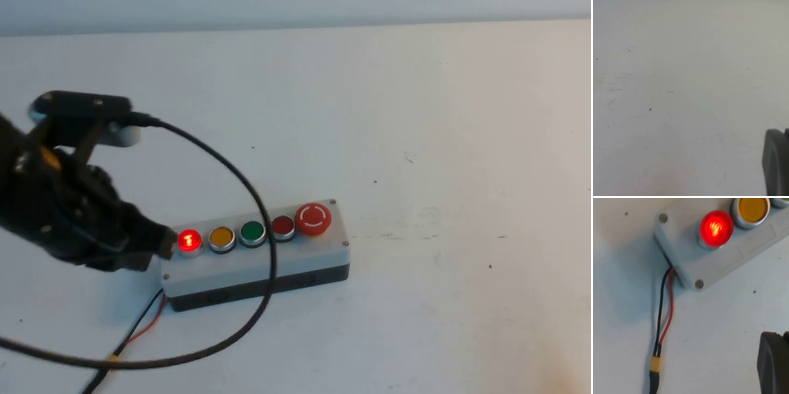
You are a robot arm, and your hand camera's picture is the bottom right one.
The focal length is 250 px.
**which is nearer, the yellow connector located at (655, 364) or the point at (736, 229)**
The point at (736, 229), I think.

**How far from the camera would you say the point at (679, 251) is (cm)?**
About 19.7 centimeters from the camera.

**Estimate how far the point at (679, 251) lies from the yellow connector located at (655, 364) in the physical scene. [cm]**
It comes to 12.6 centimeters.

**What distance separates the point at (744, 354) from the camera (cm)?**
That's 28.2 centimeters.

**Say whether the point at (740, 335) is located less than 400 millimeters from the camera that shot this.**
Yep.

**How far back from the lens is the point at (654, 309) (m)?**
About 0.263 meters.

